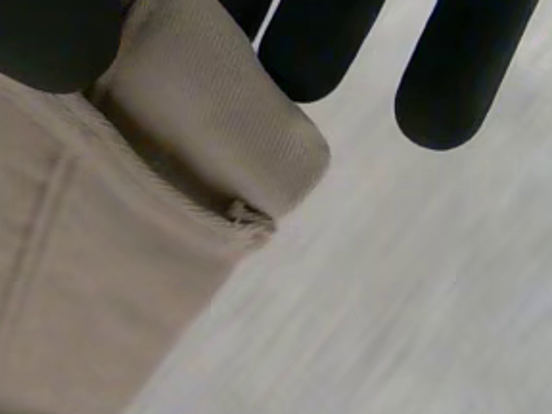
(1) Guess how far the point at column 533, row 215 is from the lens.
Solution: About 20.2 inches
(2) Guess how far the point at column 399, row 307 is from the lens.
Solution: About 20.0 inches
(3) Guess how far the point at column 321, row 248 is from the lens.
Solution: About 20.2 inches
